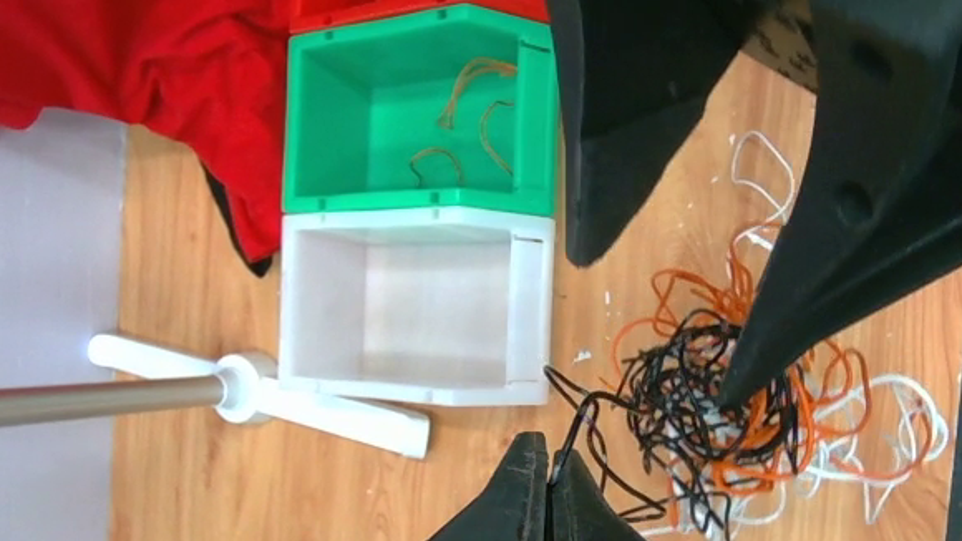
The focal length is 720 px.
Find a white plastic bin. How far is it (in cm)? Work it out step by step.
Location: (415, 284)
Endpoints: (282, 298), (550, 311)
Size in the image = √((550 - 282)² + (311 - 298)²) = 268 px
Real size ≈ 18.5 cm
Depth = focal length × real size / size in the image = 720 × 18.5 / 268 = 49.7 cm
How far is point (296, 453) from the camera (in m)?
0.587
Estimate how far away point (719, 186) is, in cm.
44.5
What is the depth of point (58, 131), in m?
0.615
